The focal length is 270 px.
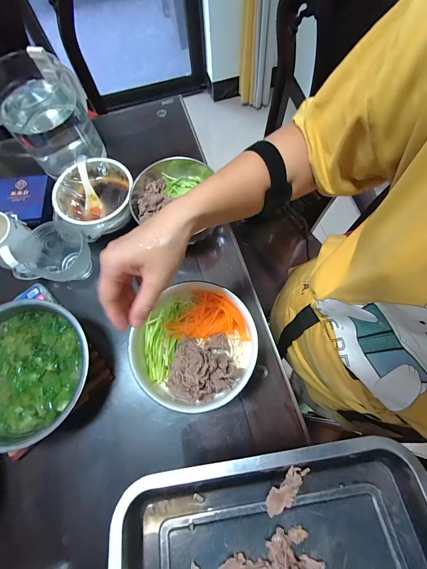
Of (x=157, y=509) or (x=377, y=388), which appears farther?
(x=377, y=388)

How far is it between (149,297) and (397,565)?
331mm

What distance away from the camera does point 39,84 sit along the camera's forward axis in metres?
0.536

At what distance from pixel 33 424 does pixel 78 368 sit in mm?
101

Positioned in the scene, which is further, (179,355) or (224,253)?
(224,253)

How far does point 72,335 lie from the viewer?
1.498ft

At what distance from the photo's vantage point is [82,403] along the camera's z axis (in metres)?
0.459

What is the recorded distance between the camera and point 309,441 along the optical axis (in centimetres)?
41.8

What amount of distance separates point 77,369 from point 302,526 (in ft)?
1.230

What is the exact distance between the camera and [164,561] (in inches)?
9.56

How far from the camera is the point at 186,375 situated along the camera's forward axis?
0.391 m

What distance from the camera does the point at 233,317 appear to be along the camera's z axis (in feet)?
1.365

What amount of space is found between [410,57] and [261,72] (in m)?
1.978

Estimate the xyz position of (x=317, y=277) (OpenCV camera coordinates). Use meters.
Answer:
(0.153, -0.008, 0.389)

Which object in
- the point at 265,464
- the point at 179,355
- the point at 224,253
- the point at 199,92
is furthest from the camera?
the point at 199,92

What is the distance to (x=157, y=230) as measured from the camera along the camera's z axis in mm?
259

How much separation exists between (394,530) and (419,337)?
0.181 metres

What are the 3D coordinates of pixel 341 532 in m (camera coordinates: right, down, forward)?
(0.121, 0.234, 0.239)

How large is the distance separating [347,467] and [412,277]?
0.201 m

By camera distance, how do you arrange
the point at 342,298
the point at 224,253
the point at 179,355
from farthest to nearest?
1. the point at 224,253
2. the point at 179,355
3. the point at 342,298

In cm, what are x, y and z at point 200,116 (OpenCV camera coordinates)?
(-8.4, -111.3, 182.5)

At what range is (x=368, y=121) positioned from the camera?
217mm

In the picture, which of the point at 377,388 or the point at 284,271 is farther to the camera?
the point at 284,271
